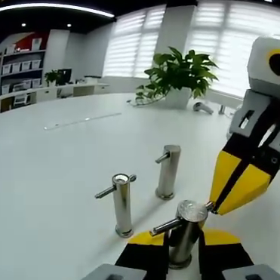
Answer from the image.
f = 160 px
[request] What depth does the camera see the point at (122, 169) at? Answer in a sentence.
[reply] The depth of the point at (122, 169) is 247 mm.
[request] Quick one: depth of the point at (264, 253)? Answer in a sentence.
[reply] The distance between the lens and the point at (264, 253) is 96 mm.
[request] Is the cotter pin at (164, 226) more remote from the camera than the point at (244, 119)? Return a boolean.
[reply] False
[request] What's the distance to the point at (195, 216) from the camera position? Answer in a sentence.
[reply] The estimated depth of the point at (195, 216) from the camera is 82 mm.
